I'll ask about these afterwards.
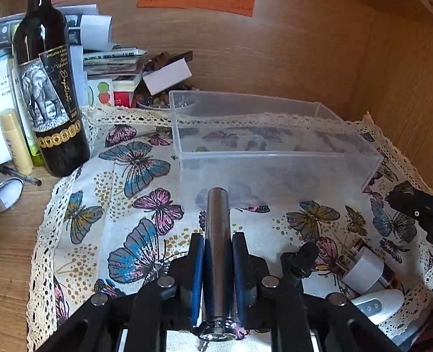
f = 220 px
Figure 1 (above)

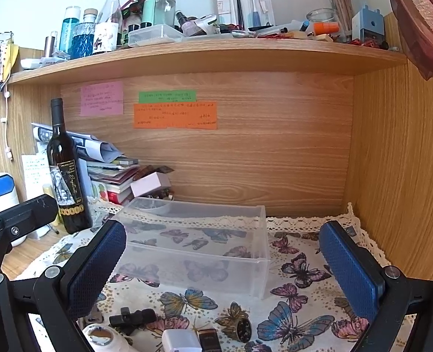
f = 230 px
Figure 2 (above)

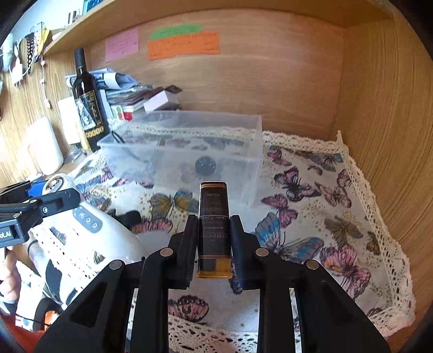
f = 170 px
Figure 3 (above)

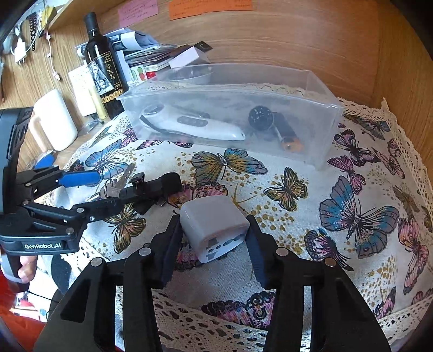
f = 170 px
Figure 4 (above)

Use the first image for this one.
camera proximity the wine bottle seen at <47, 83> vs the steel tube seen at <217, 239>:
the steel tube
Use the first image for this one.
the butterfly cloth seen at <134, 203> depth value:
216 mm
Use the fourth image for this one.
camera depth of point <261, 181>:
152 mm
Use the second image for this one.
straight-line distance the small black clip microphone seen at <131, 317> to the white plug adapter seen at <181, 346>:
84 mm
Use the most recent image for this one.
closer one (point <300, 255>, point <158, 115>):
point <300, 255>
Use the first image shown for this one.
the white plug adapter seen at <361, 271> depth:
151 mm
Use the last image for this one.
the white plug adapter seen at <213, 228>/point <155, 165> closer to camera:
the white plug adapter seen at <213, 228>
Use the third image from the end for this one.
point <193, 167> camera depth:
545 mm
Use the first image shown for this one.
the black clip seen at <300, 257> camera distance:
164 mm
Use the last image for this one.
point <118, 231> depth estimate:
130 mm
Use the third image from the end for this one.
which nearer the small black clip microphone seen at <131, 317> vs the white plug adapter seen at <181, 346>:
the white plug adapter
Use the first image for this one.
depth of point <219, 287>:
88 mm
